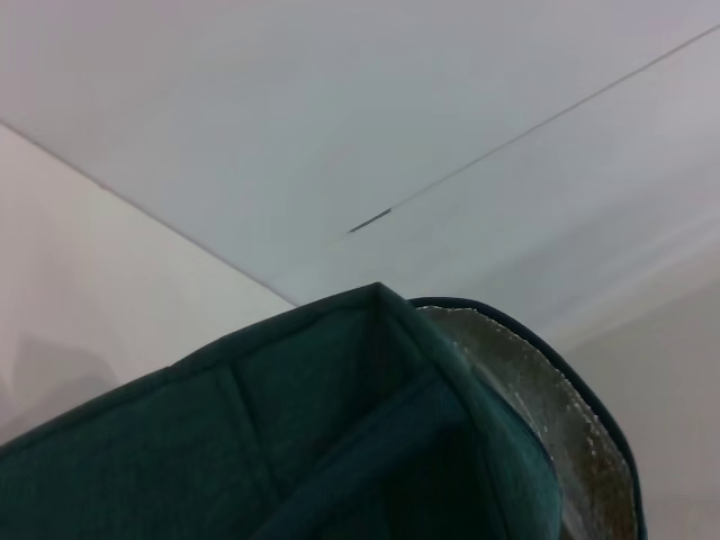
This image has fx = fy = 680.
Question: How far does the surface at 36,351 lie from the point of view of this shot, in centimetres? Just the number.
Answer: 29.8

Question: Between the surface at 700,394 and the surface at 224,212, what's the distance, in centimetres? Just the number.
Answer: 117.5

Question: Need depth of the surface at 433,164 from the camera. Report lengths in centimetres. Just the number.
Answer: 57.6

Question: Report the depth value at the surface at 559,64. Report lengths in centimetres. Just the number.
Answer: 52.0

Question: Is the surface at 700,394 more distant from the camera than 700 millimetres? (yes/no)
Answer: Yes.

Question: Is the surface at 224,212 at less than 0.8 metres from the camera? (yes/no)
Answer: Yes.

